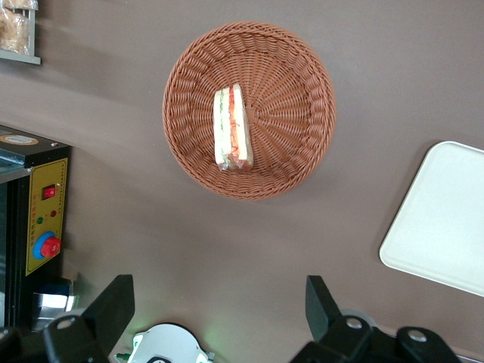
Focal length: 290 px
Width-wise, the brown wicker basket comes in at 29.0 cm.
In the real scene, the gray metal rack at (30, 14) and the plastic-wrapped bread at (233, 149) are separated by 44.7 cm, point to point.
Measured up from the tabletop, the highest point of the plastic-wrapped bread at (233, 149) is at 12.7 cm.
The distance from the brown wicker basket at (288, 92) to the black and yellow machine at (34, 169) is 47.0 cm.
